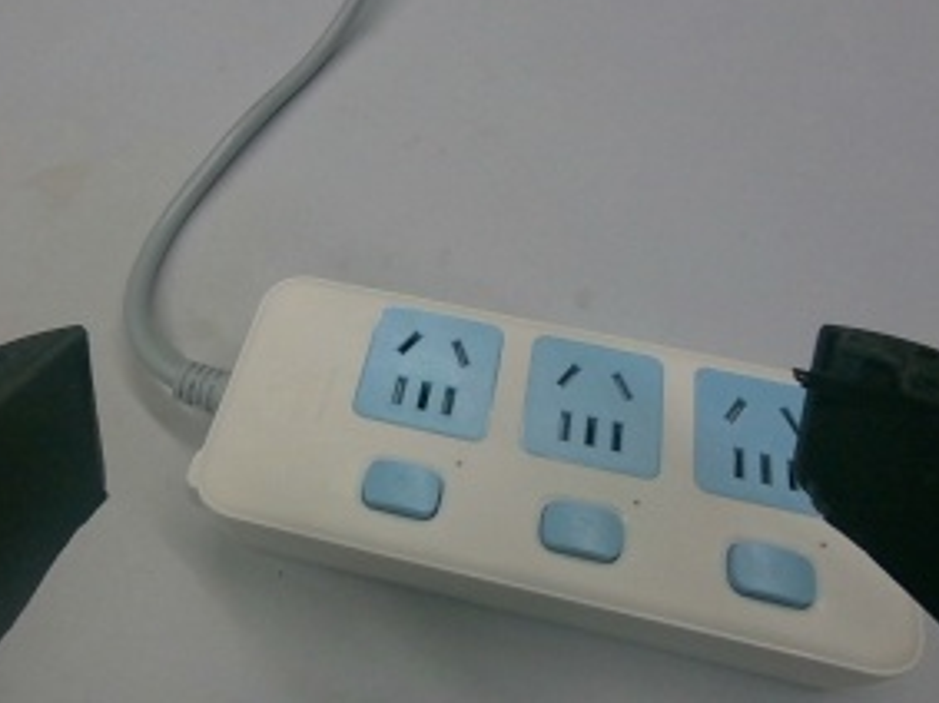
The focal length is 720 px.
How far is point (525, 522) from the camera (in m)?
0.167
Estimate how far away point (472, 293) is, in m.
0.237
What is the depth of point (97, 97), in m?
0.289
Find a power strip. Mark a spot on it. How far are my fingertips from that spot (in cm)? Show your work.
Where the fingertips would meet: pixel (440, 346), depth ≈ 11.2 cm
Power strip: pixel (515, 462), depth ≈ 17.5 cm
Forward = object depth - fingertip depth = 17.5 - 11.2 = 6.3 cm
Right of the fingertips ≈ 2.3 cm
Down from the fingertips ≈ 3.2 cm
Straight-line distance = √(forward² + right² + down²) = √(6.3² + 2.3² + 3.2²) = 7.4 cm
